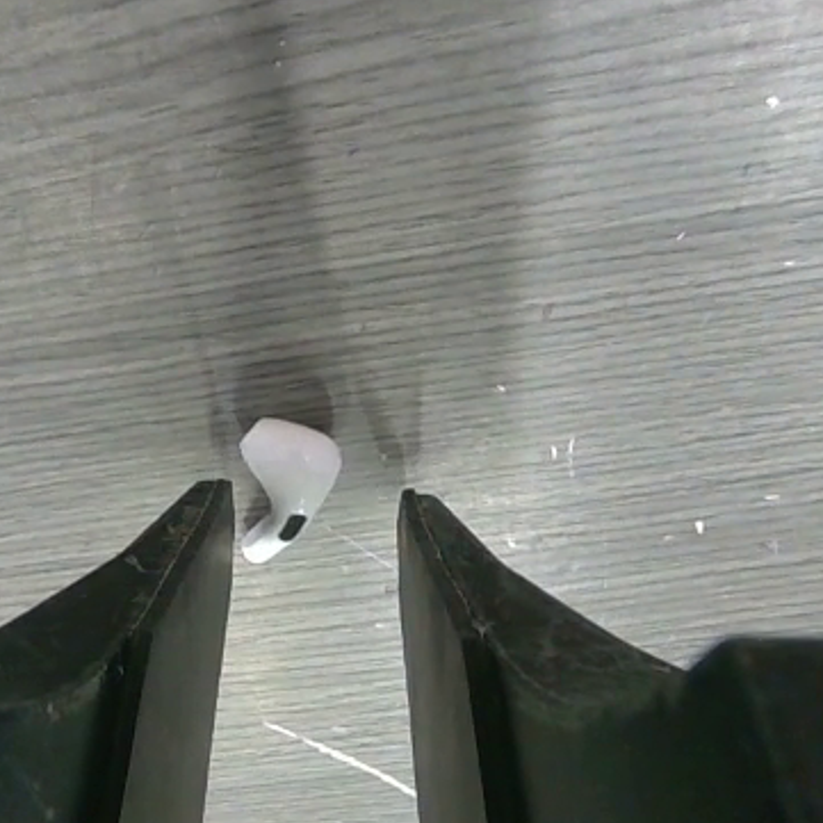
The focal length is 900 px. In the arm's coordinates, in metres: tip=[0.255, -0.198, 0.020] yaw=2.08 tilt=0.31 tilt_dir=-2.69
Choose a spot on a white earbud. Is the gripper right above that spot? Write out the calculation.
White earbud: at (295, 459)
Spot straight below the gripper: (311, 491)
Gap right in the image ≈ -0.002 m
Gap up in the image ≈ 0.006 m
Image right, in the arm's axes = (cos(yaw), sin(yaw)) = (cos(2.08), sin(2.08)) = (-0.487, 0.873)
Image up, in the arm's axes = (-sin(yaw), cos(yaw)) = (-0.873, -0.487)
Move = gap right * image right + gap up * image up = -0.002 * (-0.487, 0.873) + 0.006 * (-0.873, -0.487) = (-0.004, -0.005) m
Goal = tip + move = (0.255, -0.198) + (-0.004, -0.005) = (0.251, -0.203) m
Length of the move = sqrt((-0.004)^2 + (-0.005)^2) = 0.006 m
Lined up (within 0.02 m)? 0.006 < 0.02, so yes
